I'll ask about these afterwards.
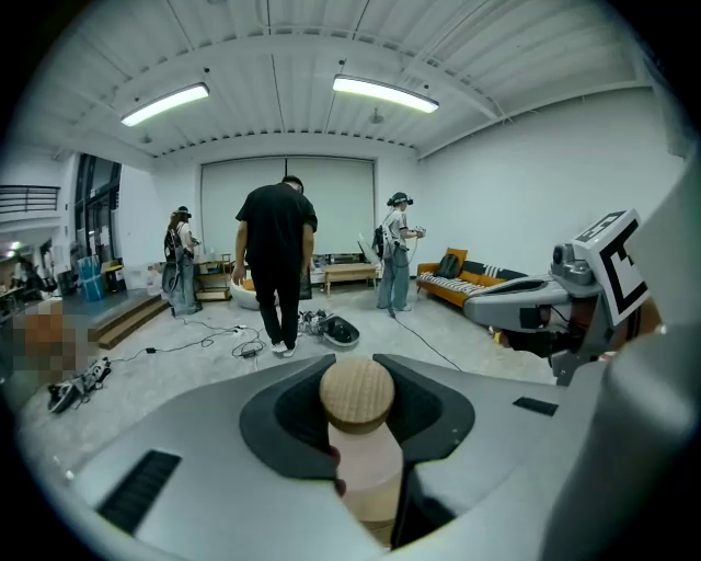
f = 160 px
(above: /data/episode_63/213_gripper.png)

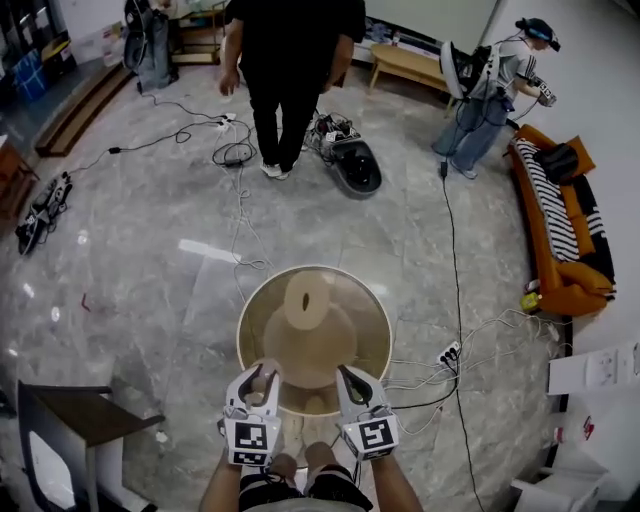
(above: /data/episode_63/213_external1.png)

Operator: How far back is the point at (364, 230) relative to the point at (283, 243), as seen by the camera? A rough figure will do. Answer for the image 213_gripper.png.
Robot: 244cm.
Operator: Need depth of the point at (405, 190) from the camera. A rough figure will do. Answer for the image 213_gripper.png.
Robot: 329cm.
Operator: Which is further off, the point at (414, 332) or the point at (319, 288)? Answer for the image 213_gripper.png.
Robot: The point at (319, 288).
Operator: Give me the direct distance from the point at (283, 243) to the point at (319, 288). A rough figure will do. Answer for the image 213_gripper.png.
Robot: 229cm.
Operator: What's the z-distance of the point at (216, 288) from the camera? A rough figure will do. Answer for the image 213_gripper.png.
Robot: 261cm.
